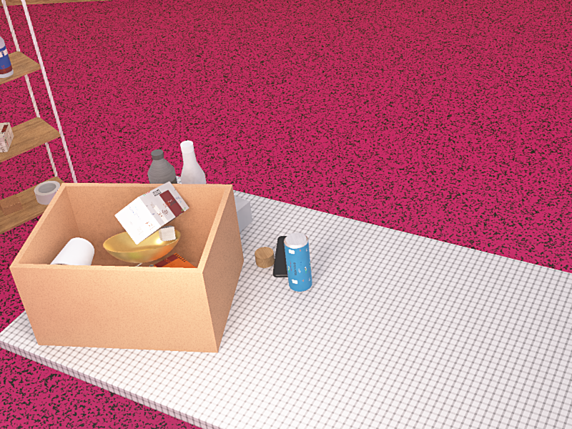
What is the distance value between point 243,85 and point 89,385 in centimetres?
204.2

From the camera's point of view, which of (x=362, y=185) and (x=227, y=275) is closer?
(x=227, y=275)

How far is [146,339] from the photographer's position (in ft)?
5.685

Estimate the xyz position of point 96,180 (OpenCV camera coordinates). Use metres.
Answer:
(-0.836, -0.150, 3.644)

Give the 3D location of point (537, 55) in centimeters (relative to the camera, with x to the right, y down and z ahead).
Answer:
(128.6, -81.4, 423.1)

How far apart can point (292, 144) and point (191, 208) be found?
1912 millimetres

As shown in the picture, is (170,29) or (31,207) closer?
(31,207)

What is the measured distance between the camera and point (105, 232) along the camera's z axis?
1.955 meters

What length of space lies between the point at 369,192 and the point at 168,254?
1.560m

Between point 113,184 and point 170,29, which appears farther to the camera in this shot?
point 170,29

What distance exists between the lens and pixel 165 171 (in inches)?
80.56

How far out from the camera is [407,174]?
347.1 cm

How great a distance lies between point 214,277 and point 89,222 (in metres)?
0.421

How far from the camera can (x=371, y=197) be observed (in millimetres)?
3357

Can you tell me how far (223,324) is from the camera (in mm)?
1770

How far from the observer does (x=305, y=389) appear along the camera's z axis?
5.329ft

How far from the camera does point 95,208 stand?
75.36 inches
